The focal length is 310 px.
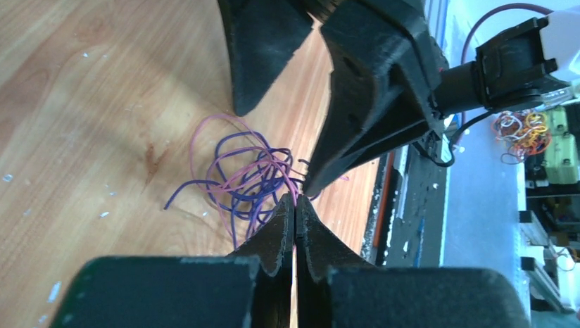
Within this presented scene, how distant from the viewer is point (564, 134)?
11.012 feet

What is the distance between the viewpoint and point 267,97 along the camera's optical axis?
23.8 cm

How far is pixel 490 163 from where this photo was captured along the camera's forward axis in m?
0.594

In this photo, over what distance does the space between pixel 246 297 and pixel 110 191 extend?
0.154 meters

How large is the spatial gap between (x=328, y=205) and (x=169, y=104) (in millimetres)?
152

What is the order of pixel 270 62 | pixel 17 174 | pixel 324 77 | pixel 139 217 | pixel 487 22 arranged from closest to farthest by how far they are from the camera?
pixel 17 174
pixel 139 217
pixel 270 62
pixel 324 77
pixel 487 22

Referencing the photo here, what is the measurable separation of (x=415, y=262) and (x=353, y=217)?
12.2cm

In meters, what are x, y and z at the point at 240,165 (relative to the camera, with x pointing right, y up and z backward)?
(-0.034, -0.001, -0.213)

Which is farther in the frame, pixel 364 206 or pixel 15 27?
pixel 364 206

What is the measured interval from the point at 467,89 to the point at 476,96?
0.043 ft

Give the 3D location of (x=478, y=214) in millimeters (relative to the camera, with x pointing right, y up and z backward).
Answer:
(322, -86, -508)

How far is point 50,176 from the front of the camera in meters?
0.143

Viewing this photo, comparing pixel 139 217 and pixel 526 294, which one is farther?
pixel 526 294

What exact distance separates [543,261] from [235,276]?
3.042 ft

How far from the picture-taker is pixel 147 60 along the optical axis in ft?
0.591

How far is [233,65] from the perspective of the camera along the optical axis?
0.580 ft

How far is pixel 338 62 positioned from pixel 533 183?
15.008 feet

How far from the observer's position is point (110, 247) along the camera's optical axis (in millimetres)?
155

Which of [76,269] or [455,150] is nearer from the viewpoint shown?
[76,269]

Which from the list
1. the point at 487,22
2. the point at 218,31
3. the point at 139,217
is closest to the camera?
the point at 139,217

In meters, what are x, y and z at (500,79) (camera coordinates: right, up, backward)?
(0.241, 0.097, -0.339)

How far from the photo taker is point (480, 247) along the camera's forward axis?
492mm

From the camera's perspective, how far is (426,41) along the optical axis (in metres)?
0.083
